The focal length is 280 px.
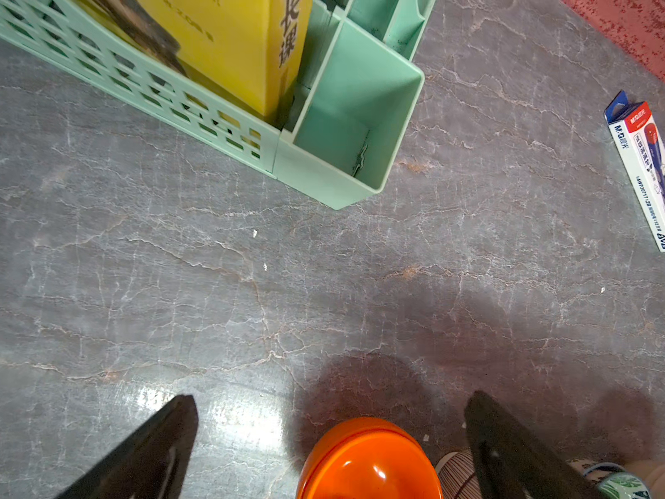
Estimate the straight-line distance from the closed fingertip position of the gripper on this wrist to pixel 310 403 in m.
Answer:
0.18

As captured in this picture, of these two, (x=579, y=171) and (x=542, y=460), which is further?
(x=579, y=171)

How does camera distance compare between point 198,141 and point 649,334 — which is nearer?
point 198,141

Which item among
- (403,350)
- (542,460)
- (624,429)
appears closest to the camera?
(542,460)

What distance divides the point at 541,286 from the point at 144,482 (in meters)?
0.39

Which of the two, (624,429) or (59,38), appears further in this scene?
(624,429)

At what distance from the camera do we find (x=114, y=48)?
0.475ft

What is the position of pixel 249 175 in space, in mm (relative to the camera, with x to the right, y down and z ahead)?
(-72, -60, 243)

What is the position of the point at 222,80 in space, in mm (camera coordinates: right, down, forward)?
(-61, -87, 152)

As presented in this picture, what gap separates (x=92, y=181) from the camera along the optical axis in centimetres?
21.2

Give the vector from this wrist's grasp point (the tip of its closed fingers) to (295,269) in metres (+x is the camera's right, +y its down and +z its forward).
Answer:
(-0.033, -0.033, 0.158)

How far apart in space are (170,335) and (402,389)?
0.22 meters

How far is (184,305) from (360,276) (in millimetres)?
156

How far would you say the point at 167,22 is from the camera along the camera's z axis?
130 millimetres

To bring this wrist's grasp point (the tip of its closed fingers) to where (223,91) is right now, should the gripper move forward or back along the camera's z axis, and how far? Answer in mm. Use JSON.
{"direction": "forward", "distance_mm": 69}

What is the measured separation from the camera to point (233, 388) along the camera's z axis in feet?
0.79

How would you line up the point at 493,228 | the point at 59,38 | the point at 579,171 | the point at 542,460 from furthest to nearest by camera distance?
the point at 579,171, the point at 493,228, the point at 59,38, the point at 542,460

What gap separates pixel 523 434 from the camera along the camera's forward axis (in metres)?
0.07

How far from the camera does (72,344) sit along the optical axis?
21.0 cm

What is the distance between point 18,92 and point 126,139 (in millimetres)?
73

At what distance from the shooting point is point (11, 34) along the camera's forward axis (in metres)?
0.19

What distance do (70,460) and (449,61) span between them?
47.0 centimetres

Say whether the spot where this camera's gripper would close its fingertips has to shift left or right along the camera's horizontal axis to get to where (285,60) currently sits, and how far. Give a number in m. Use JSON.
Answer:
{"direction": "left", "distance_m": 0.022}

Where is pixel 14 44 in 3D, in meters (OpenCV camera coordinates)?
(-0.226, -0.137, 0.196)

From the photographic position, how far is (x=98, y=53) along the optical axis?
0.16m

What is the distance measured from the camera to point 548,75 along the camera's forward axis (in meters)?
0.33

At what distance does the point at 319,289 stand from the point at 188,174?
0.14 metres
